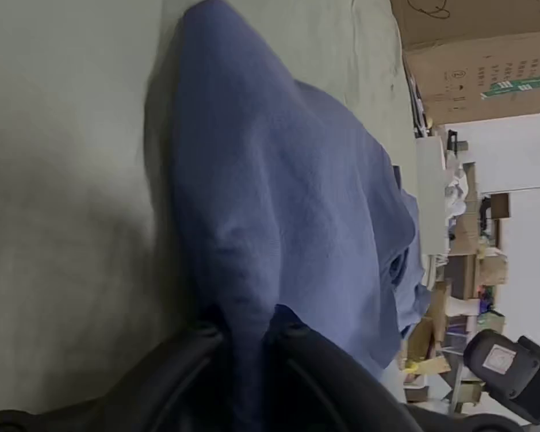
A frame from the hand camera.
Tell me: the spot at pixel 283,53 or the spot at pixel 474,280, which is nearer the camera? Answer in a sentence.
Of the spot at pixel 283,53 and the spot at pixel 474,280, the lower depth value goes to the spot at pixel 283,53.

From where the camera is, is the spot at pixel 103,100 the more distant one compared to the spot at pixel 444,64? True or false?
False.

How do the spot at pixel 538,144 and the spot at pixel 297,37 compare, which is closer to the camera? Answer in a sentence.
In this photo, of the spot at pixel 538,144 and the spot at pixel 297,37, the one closer to the camera is the spot at pixel 297,37.

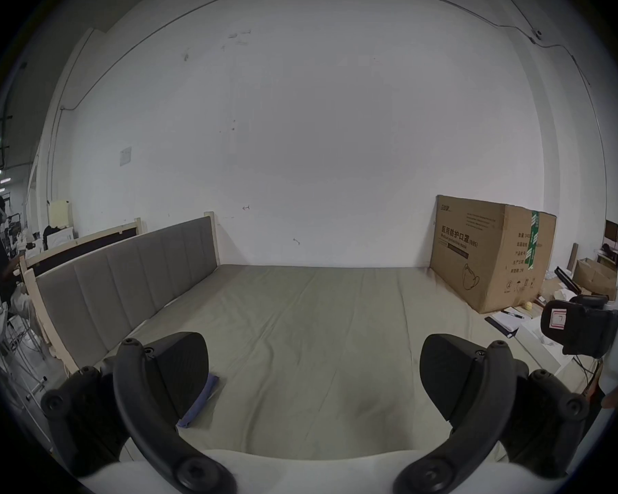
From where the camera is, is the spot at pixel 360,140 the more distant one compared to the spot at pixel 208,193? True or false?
False.

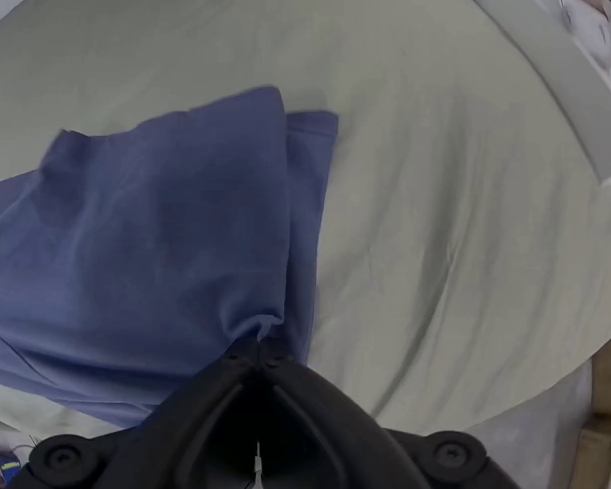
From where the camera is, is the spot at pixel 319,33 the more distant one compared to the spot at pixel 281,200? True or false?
True.

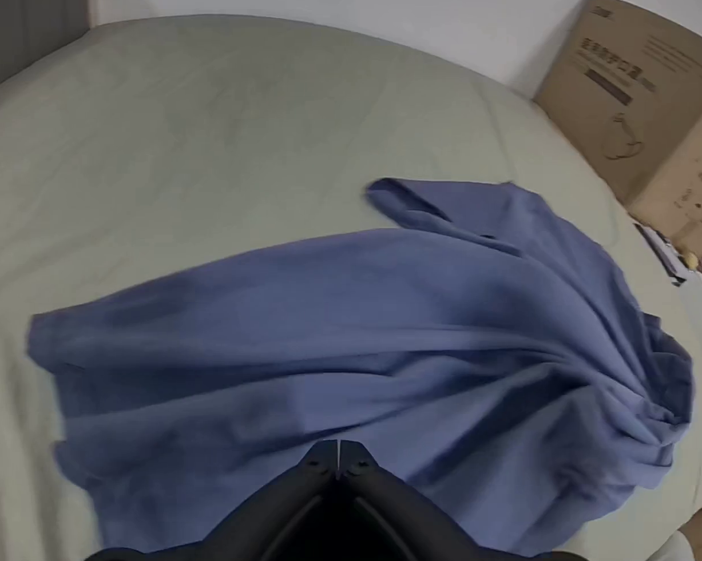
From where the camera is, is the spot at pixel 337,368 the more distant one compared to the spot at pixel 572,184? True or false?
False.

